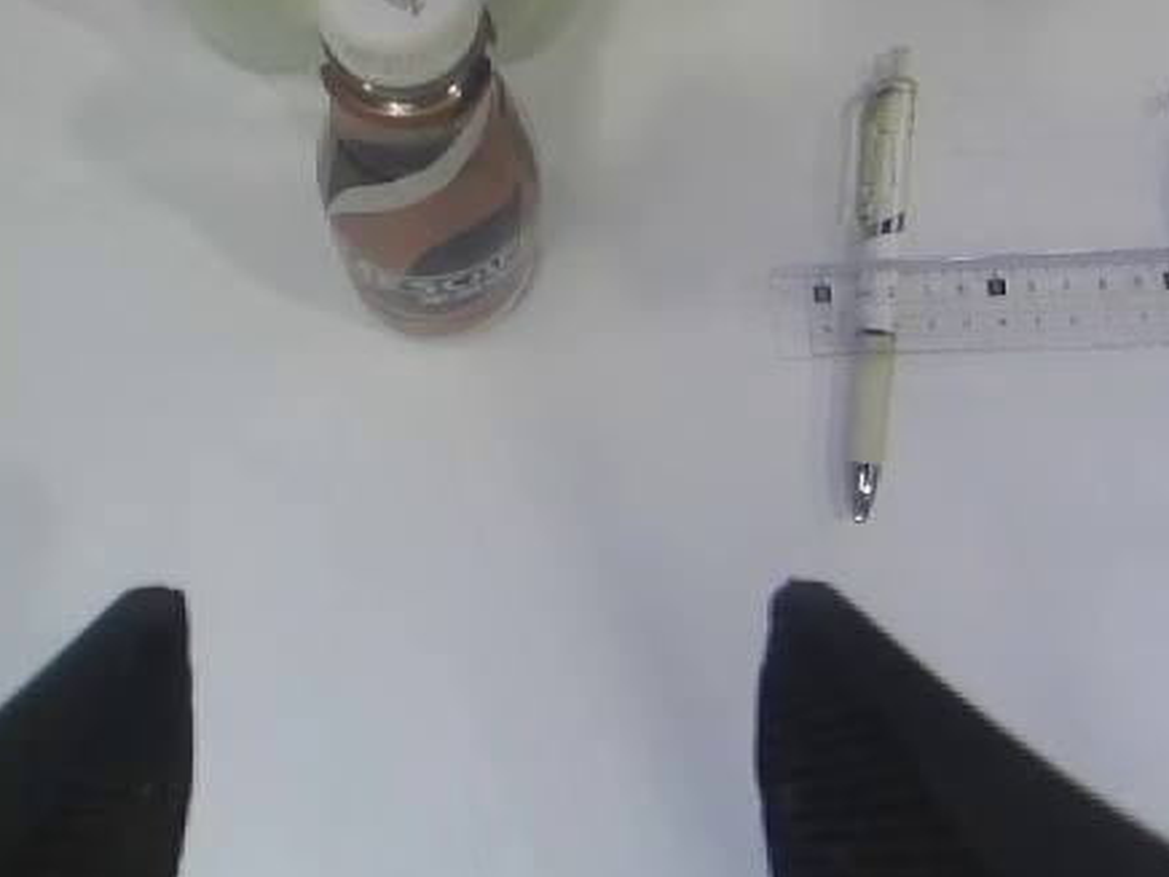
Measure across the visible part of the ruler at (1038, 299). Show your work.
True span ≈ 2.8 cm
Opposite edges: (1037, 255), (1040, 349)
Span in pixels = √((1040 − 1037)² + (349 − 255)²) = 94 px
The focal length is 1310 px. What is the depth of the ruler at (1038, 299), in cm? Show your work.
Depth = focal length × true span ÷ span in pixels = 1310 × 2.8 ÷ 94 = 39.0 cm
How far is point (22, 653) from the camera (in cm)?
37.8
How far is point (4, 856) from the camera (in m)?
0.077
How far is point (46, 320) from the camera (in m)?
0.407
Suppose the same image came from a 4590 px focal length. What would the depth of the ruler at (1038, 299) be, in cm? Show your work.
Depth = focal length × true span ÷ span in pixels = 4590 × 2.8 ÷ 94 = 136.7 cm
